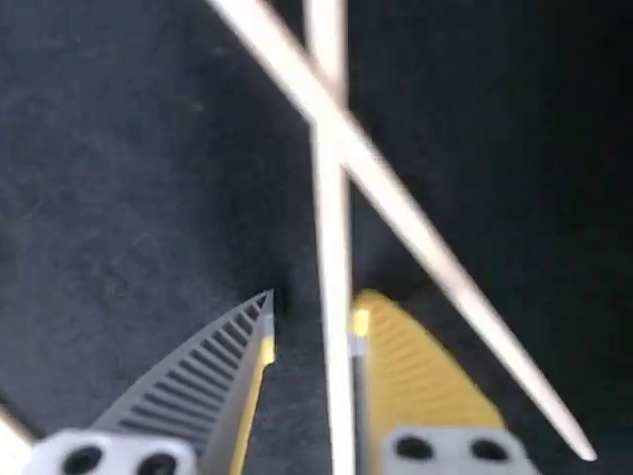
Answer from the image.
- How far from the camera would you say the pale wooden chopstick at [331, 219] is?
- around 4.0 in
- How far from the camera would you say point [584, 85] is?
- around 3.5 in
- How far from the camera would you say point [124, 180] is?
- around 3.8 in
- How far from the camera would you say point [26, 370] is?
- around 4.8 in
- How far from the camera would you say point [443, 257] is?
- around 4.2 in
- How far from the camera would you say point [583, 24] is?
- around 3.3 in
